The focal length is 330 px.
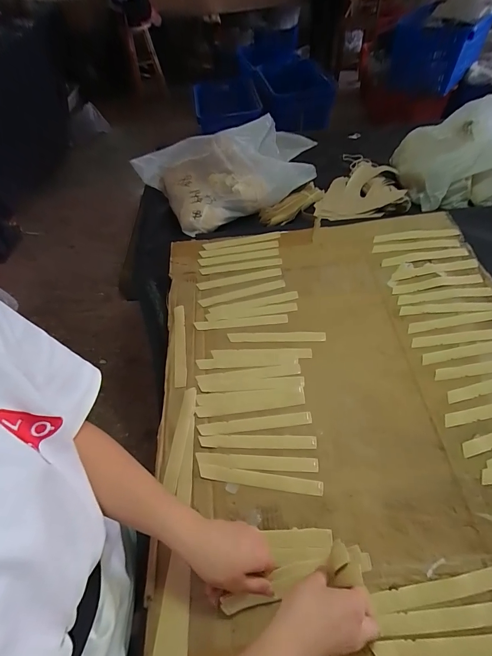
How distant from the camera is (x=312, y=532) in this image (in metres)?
0.43

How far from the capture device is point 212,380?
565 mm

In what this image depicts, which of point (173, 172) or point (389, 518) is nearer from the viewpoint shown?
point (389, 518)

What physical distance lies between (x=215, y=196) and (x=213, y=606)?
74.9 centimetres

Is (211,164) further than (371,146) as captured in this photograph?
No

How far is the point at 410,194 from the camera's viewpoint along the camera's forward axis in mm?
817

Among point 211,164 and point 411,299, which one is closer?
point 411,299

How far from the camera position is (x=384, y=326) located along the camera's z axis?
60.5 cm

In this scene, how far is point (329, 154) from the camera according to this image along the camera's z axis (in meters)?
1.13

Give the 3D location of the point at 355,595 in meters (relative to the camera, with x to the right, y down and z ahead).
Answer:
(0.114, 0.277, 0.344)

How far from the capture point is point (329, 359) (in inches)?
22.71

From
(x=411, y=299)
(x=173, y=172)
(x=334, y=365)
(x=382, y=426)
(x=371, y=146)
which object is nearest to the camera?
(x=382, y=426)

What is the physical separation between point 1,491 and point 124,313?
161.5 cm

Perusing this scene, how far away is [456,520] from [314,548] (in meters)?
0.19

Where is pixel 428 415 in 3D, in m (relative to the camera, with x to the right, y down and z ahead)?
(0.279, 0.134, 0.507)

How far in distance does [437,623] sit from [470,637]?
0.109 feet

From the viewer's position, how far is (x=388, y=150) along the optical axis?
116.9 centimetres

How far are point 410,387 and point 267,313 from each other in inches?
10.85

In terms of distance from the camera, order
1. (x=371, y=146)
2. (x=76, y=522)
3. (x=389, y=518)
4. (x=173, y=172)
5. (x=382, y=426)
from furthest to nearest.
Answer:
(x=371, y=146), (x=173, y=172), (x=382, y=426), (x=389, y=518), (x=76, y=522)

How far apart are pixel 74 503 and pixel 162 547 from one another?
0.18 metres

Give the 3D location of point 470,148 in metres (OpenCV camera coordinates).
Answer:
(0.533, -0.426, 0.789)

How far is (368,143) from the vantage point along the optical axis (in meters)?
1.13

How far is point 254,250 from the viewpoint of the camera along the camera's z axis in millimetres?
733
